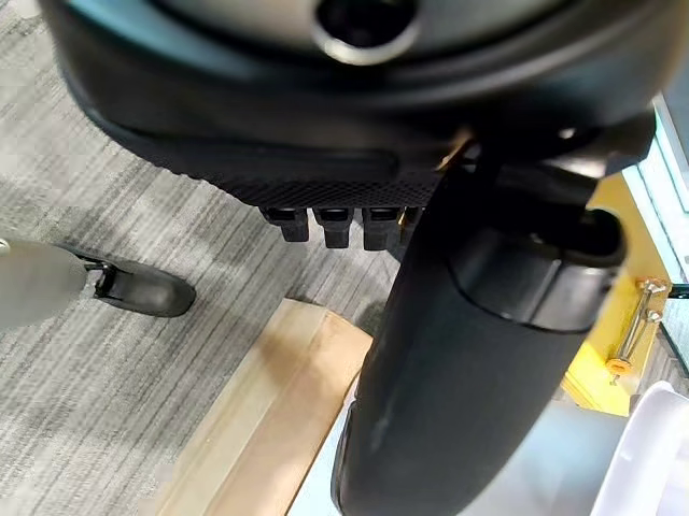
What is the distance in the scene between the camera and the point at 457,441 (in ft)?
0.239

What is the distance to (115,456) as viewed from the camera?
0.471 metres

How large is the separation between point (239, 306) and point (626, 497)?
502mm

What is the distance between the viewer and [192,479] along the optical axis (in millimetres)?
426

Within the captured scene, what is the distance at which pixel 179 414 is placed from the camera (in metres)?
0.502

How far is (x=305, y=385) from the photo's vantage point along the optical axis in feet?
1.331

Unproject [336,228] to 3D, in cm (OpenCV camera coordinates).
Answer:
(-1.3, -2.6, 18.9)

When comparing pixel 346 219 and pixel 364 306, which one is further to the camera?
pixel 364 306

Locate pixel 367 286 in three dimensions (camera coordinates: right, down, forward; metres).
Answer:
(0.017, 0.028, 0.648)

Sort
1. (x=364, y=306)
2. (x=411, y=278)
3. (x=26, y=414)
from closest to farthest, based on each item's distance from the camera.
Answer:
(x=411, y=278) < (x=26, y=414) < (x=364, y=306)

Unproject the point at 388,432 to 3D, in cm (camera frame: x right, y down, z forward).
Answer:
(0.7, 3.7, 7.6)

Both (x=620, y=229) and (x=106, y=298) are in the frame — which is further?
(x=106, y=298)

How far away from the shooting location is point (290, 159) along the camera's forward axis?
0.204 feet

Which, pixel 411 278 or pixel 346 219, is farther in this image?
pixel 346 219

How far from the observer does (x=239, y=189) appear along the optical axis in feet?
0.293

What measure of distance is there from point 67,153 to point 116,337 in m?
0.265

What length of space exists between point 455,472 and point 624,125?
0.077 meters

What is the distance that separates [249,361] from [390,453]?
0.483 meters

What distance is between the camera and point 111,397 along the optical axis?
0.469 metres

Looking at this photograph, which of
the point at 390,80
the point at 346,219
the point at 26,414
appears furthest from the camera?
the point at 26,414

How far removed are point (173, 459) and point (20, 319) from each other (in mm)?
334

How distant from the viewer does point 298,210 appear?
16.0cm

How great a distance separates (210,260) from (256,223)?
0.313ft
